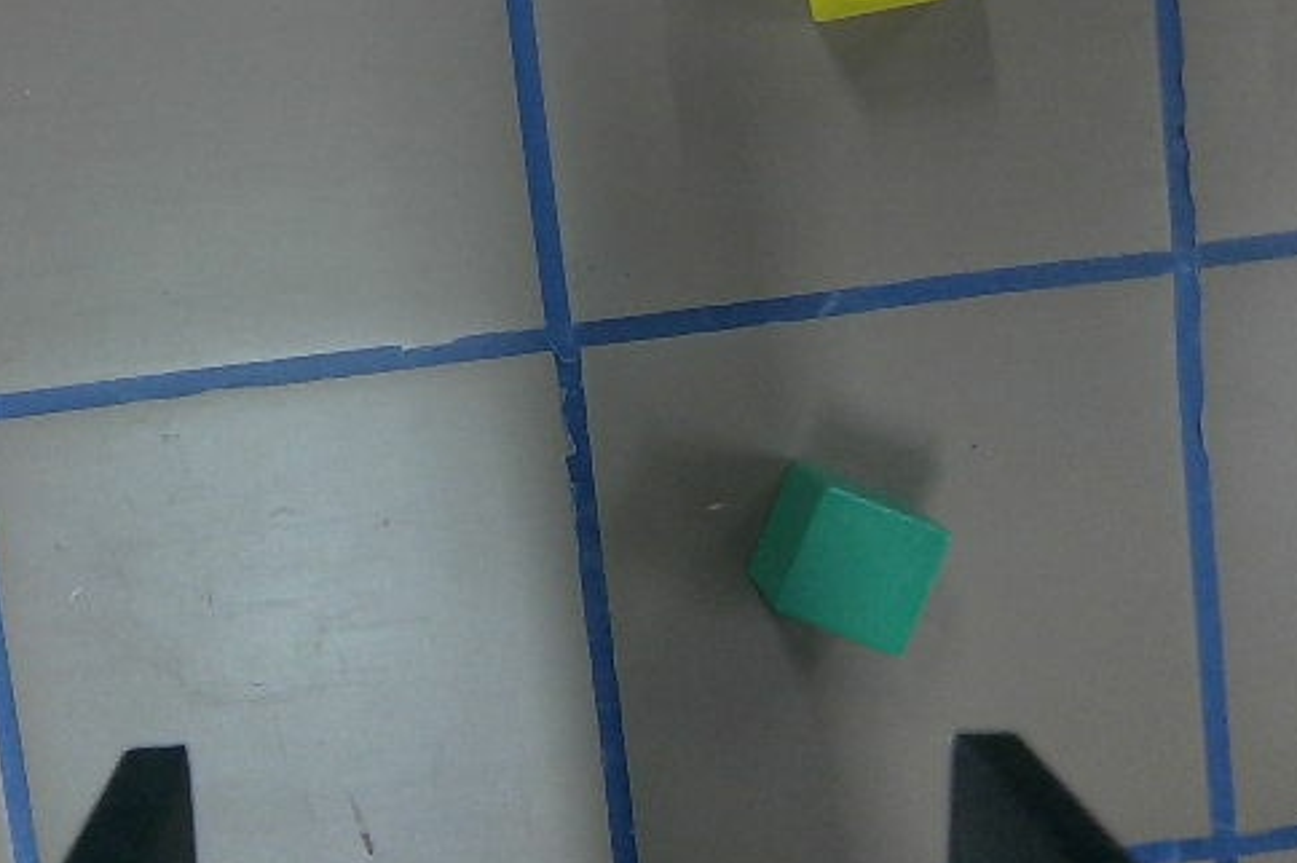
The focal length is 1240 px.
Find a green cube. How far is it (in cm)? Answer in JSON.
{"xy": [848, 564], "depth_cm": 44.8}
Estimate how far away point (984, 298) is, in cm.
48.1
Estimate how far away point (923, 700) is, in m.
0.495
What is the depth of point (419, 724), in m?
0.498
